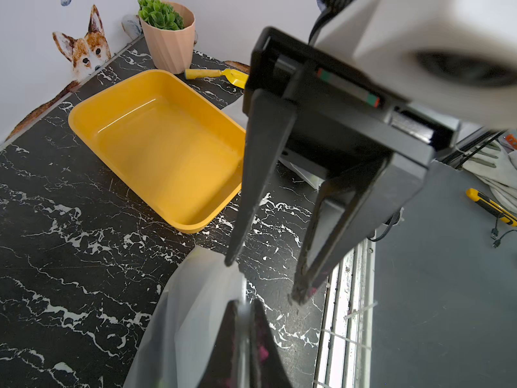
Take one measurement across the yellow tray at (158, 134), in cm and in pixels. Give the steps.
Actual size ≈ 34.2 cm
Edge pixels: (109, 87), (230, 199)
Apparent size = √((230 - 109)² + (199 - 87)²) = 165 px
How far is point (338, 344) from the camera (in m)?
0.383
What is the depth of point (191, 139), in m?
0.519
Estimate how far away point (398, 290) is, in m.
0.446
